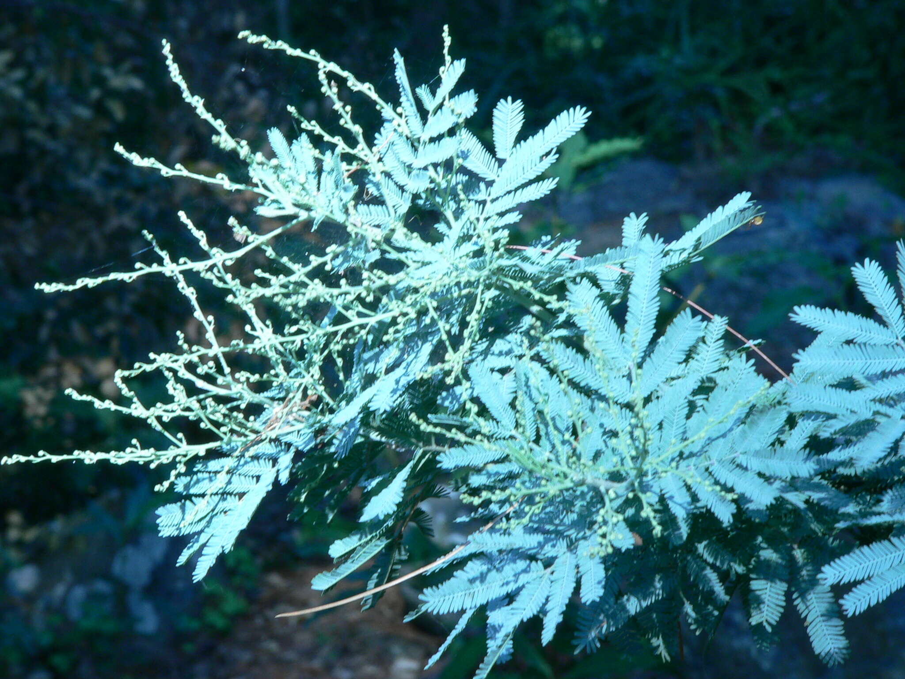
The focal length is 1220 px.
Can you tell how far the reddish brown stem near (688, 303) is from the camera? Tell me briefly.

The reddish brown stem near (688, 303) sits about 40.3 centimeters away.

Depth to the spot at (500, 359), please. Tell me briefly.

The camera is 39.2 centimeters from the spot at (500, 359).

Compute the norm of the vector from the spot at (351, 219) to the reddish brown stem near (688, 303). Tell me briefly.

11.4 centimeters

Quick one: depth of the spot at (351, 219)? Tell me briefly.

About 38.0 centimeters from the camera.

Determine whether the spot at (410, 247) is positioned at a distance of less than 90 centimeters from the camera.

yes

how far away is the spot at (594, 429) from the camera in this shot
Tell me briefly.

Close to 37.1 centimeters.

